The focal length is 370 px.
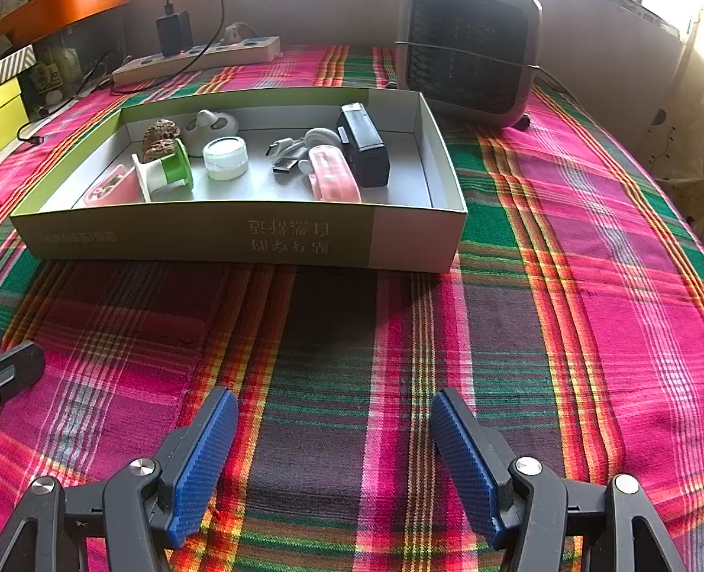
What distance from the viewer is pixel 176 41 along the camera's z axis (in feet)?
1.291

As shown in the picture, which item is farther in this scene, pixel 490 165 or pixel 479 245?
pixel 490 165

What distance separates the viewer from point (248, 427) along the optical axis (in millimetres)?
115

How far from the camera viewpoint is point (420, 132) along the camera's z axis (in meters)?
0.228

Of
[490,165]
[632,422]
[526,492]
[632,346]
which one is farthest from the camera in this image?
[490,165]

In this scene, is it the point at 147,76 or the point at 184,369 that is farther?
the point at 147,76

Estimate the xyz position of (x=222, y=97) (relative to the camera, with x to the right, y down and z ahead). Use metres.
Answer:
(-0.093, -0.141, 0.232)

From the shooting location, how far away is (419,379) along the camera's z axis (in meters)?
0.130

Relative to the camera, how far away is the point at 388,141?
242 millimetres

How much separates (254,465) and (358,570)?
0.048m

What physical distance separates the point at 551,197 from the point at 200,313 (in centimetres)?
22.2

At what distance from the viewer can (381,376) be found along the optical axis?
131 millimetres

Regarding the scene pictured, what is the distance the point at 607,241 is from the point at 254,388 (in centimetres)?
22.0

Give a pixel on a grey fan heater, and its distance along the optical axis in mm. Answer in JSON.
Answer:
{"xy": [470, 47], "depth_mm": 230}

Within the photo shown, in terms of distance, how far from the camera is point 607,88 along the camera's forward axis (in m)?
0.461

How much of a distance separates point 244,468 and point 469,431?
0.072 metres

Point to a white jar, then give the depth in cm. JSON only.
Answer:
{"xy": [225, 157], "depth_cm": 19.8}

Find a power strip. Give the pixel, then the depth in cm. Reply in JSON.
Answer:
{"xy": [233, 55], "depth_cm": 40.1}

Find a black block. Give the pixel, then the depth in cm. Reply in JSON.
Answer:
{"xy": [364, 144], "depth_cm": 18.8}

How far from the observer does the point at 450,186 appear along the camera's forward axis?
0.159 meters

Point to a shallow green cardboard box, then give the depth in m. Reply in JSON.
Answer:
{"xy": [239, 240], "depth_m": 0.150}

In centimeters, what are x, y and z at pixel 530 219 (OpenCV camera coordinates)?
(10.7, -4.0, 19.7)
